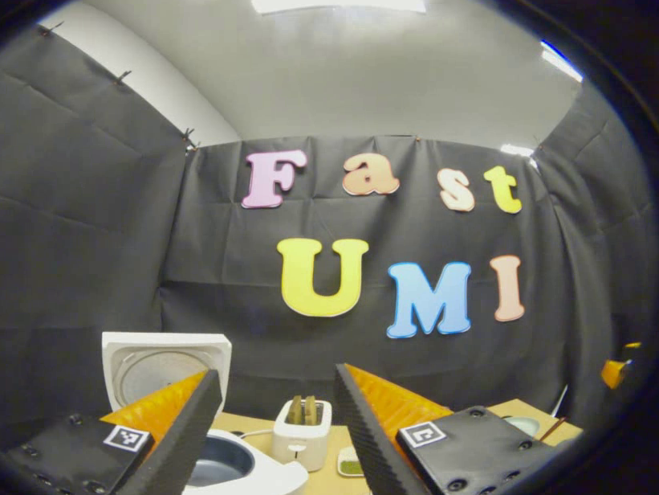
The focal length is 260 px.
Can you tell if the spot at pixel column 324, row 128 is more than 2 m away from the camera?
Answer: Yes
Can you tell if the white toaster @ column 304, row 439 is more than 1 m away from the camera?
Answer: No
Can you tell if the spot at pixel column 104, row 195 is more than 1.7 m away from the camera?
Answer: No
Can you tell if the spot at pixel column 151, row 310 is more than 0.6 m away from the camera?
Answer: Yes
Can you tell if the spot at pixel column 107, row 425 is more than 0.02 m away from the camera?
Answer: Yes
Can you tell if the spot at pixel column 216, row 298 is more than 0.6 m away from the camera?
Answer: Yes
